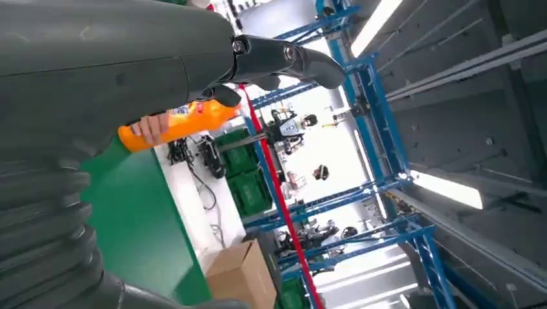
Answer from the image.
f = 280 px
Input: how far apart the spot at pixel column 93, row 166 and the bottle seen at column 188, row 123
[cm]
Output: 21.9 cm.
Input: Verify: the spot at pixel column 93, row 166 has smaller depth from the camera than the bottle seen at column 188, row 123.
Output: Yes.
